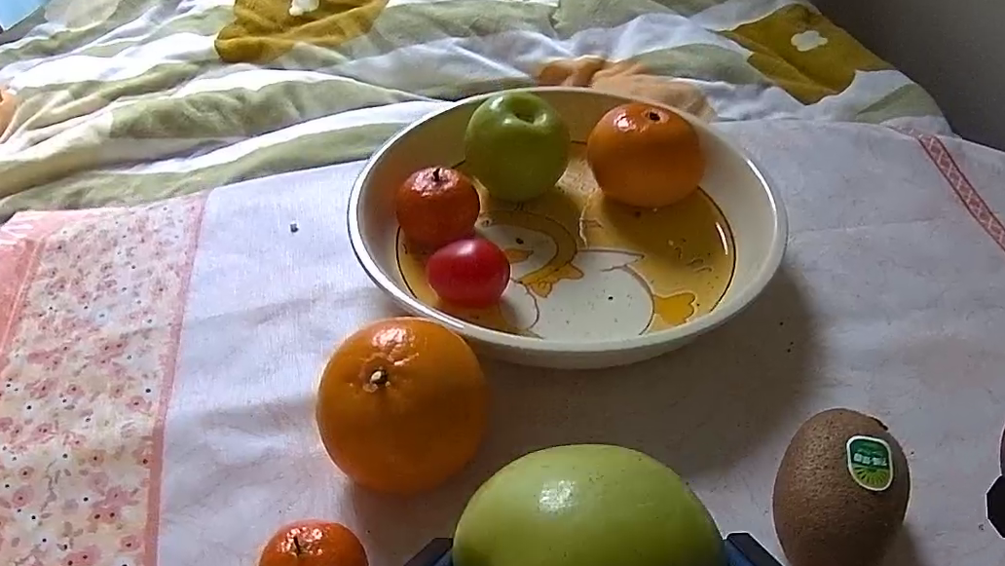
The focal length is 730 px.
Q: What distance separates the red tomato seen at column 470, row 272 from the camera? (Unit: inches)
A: Roughly 11.4 in from the viewpoint.
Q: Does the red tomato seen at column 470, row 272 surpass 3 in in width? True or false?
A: False.
